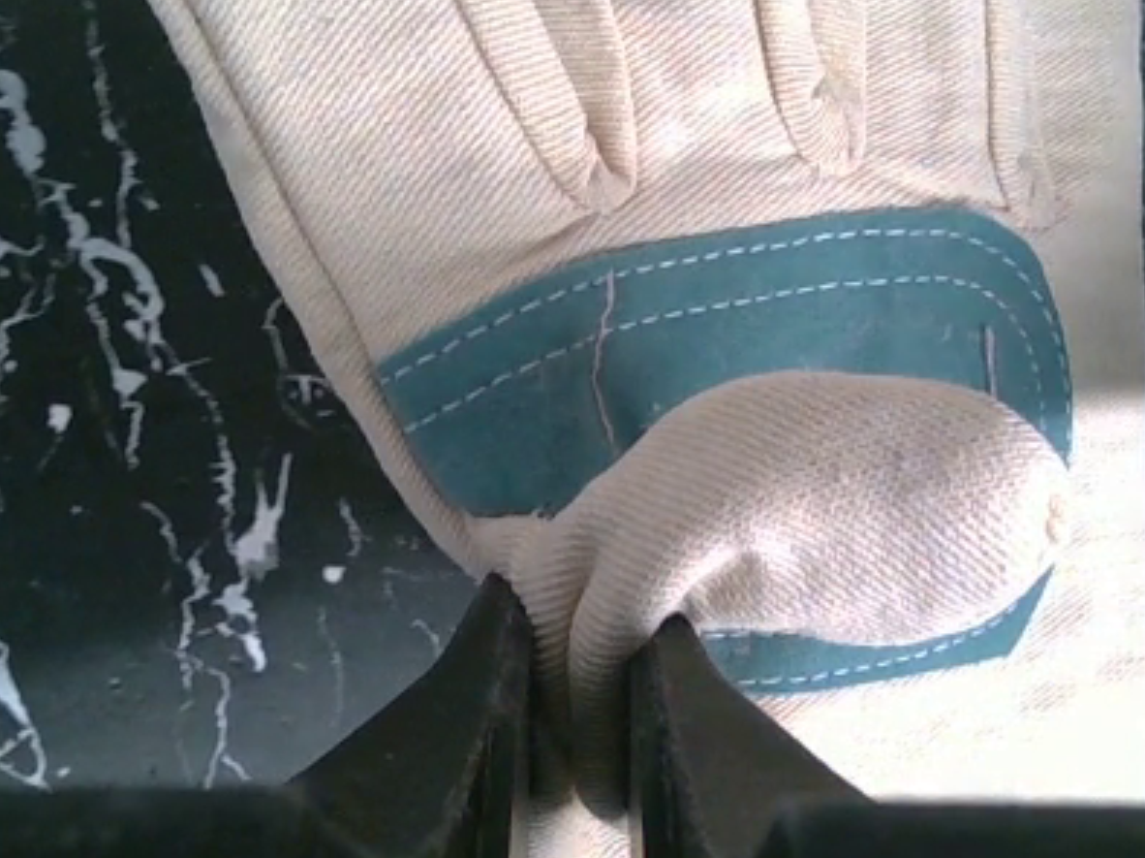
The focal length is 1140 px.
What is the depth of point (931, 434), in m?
0.12
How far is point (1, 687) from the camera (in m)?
0.30
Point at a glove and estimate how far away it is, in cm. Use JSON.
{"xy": [675, 106], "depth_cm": 14.2}
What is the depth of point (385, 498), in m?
0.36
